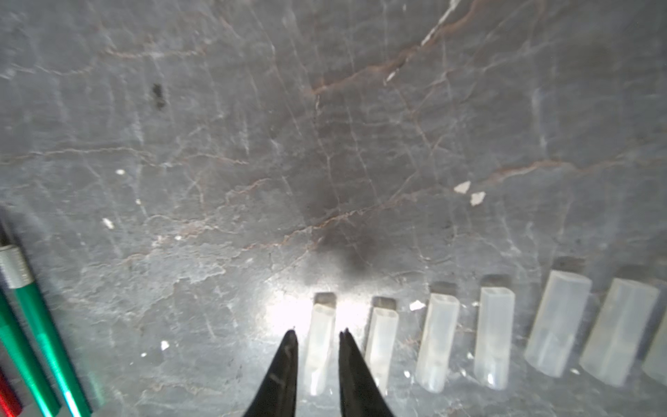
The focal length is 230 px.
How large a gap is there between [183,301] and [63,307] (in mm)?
73

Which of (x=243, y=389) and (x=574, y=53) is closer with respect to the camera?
(x=574, y=53)

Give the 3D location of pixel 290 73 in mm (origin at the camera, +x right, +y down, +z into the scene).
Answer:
(-12, -48, 89)

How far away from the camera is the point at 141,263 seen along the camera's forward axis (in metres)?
0.117

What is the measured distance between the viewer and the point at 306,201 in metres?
0.101

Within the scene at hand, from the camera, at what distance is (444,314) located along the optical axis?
0.103m

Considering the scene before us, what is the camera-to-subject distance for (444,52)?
0.271ft

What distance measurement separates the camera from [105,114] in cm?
9.9

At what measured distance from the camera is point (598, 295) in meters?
0.100

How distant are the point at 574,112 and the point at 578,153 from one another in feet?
0.048

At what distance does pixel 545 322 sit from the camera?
0.104 metres

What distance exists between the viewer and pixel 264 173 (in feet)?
0.327

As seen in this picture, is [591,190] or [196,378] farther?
[196,378]

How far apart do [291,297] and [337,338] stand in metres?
0.031

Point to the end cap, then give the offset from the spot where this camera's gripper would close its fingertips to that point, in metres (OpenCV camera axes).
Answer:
[321,346], offset (0.000, 0.016, 0.025)

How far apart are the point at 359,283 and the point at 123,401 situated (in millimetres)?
165

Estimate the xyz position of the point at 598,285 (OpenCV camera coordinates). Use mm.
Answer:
(118, 30, 99)

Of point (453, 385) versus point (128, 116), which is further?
point (453, 385)
